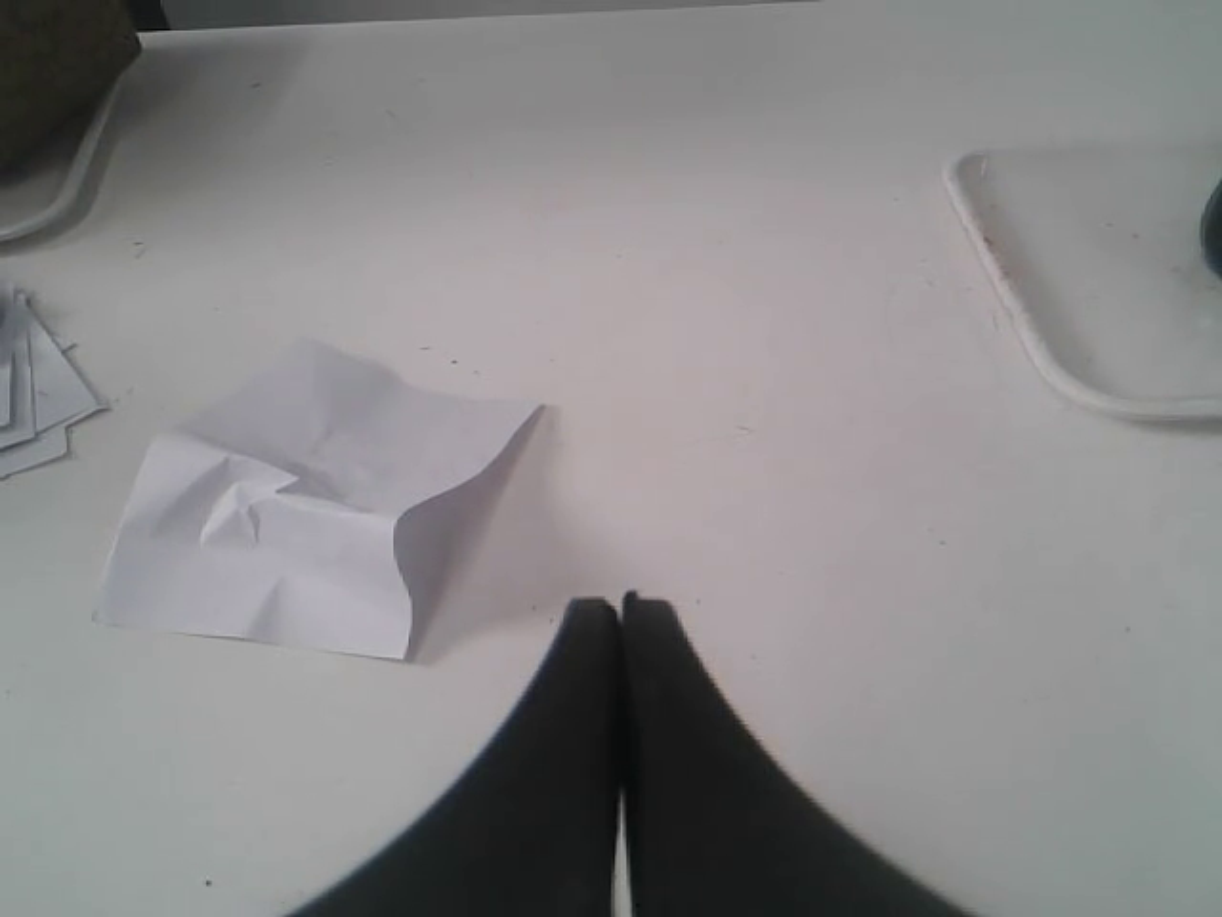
### teleop here, will the crumpled white paper sheet fit between the pads at 200mm open? Reply YES or NO.
YES

### So how far is the tray at column 1089, row 287 from the crumpled white paper sheet at column 306, row 499 (millimeters)? Roughly is fine.
~319mm

### quick check: the crumpled white paper sheet or the tray closer to cam?
the crumpled white paper sheet

